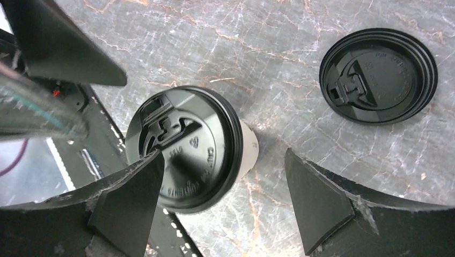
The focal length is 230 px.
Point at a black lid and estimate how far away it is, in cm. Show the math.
Position in the image: (378, 72)
Edge pixels: (378, 28), (378, 124)
Span in pixels = 124 - 28 = 96 px
Physical span ≈ 8.9 cm
Distance from the camera = focal length · physical span / span in pixels = 230 · 8.9 / 96 = 21.3 cm
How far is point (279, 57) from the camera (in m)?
0.265
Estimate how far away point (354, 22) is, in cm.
23.8
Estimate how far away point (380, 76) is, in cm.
21.6
